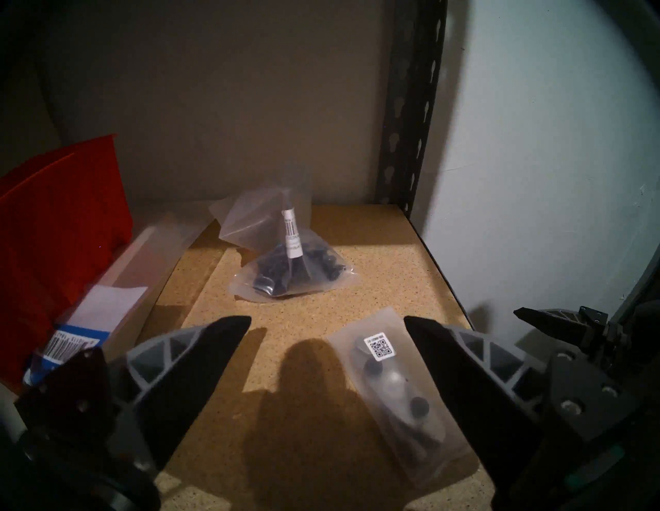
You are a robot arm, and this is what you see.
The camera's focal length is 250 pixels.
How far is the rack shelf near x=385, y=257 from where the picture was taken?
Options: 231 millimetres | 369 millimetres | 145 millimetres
231 millimetres
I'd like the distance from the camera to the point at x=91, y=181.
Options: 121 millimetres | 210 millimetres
121 millimetres
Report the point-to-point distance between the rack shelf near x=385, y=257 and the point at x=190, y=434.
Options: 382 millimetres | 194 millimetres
194 millimetres
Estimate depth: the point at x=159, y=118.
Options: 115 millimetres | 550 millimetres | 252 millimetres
252 millimetres
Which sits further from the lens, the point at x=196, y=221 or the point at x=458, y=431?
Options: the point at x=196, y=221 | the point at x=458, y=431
the point at x=196, y=221
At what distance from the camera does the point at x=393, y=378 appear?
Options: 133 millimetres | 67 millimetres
133 millimetres
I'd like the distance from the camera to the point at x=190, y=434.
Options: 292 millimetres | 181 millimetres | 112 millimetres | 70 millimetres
112 millimetres
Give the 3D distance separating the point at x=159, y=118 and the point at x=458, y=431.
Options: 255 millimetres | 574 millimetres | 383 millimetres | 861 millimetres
383 millimetres
